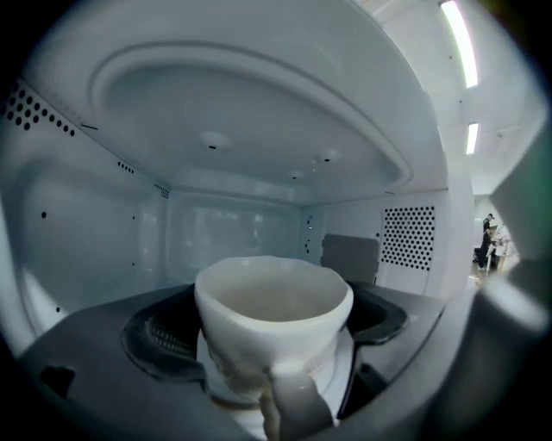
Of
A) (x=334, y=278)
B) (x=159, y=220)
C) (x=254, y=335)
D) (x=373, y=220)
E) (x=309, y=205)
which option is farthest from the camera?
(x=309, y=205)

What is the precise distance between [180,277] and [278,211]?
0.237 metres

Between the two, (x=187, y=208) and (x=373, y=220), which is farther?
(x=187, y=208)

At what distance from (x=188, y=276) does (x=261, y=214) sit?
189mm

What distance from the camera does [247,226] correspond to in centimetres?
25.7

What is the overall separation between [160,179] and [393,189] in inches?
11.91

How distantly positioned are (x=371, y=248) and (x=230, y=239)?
235 mm

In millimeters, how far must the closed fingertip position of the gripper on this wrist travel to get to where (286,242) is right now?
180

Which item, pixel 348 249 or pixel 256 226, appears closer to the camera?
pixel 348 249

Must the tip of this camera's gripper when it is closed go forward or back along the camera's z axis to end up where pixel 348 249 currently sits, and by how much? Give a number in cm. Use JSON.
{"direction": "forward", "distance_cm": 7.0}

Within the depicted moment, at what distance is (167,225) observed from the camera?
0.632 ft

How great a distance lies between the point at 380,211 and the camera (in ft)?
0.453

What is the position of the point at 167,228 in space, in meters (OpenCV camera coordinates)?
(-0.193, 0.015, 0.193)

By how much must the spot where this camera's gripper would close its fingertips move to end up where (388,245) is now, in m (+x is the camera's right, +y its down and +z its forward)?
(0.127, -0.023, 0.016)

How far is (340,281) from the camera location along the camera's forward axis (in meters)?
0.087

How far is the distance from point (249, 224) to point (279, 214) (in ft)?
0.221

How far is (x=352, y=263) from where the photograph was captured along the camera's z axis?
170 mm

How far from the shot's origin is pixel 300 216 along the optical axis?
30.0 centimetres

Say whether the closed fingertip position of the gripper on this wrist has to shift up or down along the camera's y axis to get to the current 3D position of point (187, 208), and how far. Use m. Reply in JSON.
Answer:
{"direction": "up", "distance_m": 0.076}

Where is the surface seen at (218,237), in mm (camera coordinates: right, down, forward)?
(-110, 33, 236)

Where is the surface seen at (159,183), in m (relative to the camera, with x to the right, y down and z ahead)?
(-0.177, -0.055, 0.154)

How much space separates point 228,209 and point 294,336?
23.2cm

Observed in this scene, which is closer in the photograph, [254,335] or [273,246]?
[254,335]

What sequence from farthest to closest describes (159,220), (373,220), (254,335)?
1. (159,220)
2. (373,220)
3. (254,335)

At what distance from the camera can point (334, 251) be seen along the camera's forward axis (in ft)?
0.671

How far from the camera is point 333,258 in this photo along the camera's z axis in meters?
0.204

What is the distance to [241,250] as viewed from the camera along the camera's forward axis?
0.253 metres
